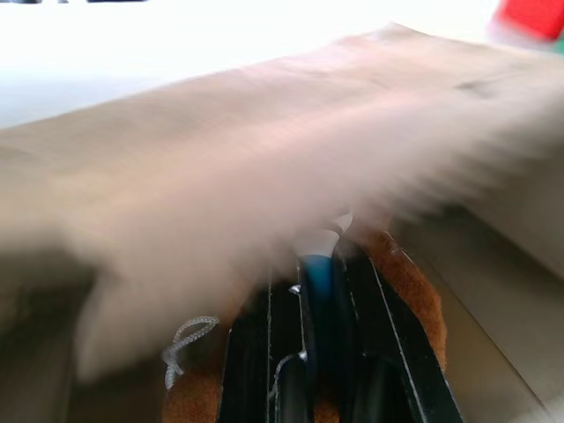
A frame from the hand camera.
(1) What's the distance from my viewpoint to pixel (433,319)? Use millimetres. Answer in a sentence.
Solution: Measured from the camera, pixel (433,319) is 85 mm away.
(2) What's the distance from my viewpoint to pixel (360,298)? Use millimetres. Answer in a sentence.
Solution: Measured from the camera, pixel (360,298) is 68 mm away.
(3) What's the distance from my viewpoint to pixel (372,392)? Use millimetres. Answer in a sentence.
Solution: Measured from the camera, pixel (372,392) is 60 mm away.
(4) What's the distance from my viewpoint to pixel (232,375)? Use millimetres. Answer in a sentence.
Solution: Measured from the camera, pixel (232,375) is 59 mm away.
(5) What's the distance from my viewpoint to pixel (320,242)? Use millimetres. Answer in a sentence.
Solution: Measured from the camera, pixel (320,242) is 84 mm away.
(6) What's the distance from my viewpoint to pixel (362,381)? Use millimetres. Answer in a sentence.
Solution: Measured from the camera, pixel (362,381) is 61 mm away.
